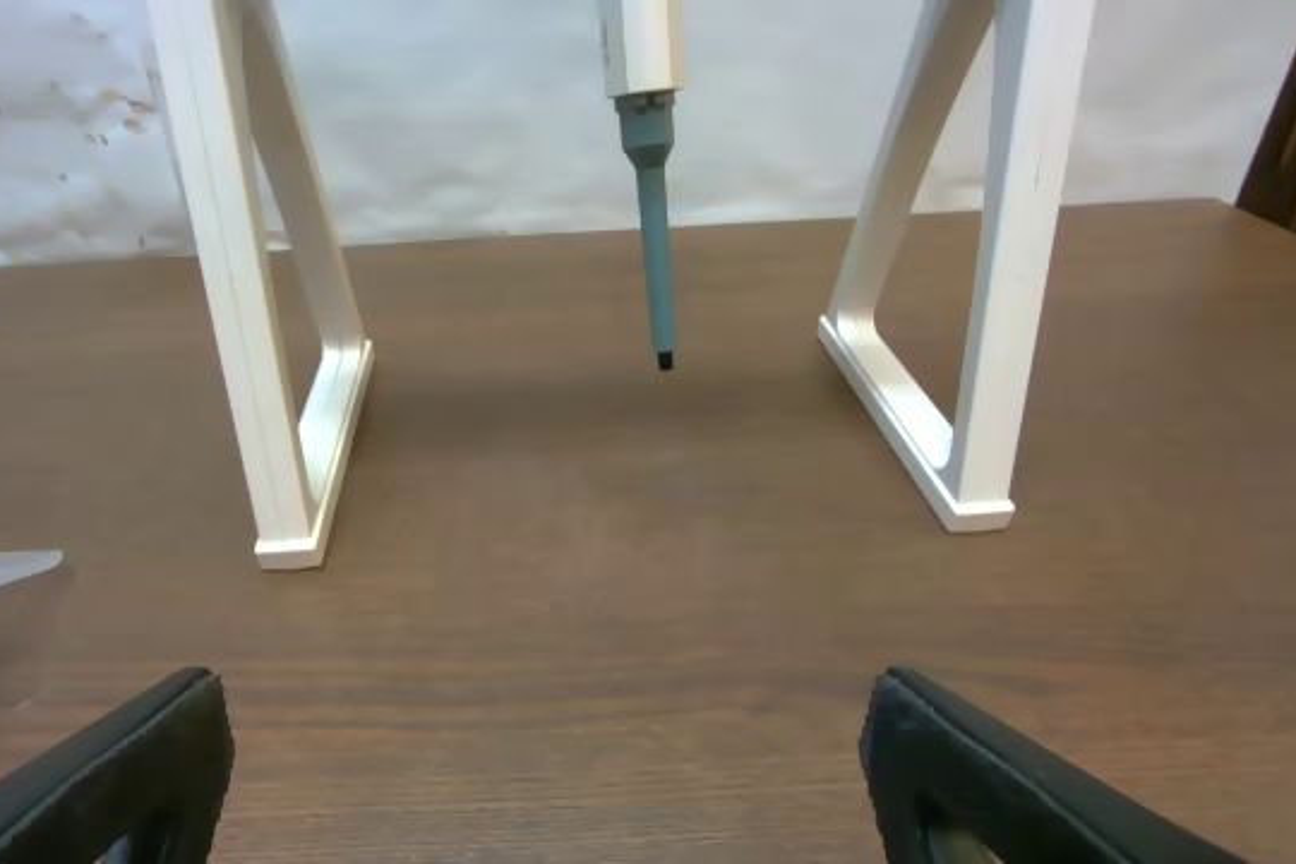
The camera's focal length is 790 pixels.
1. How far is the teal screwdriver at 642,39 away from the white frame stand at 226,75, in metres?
~0.134 meters
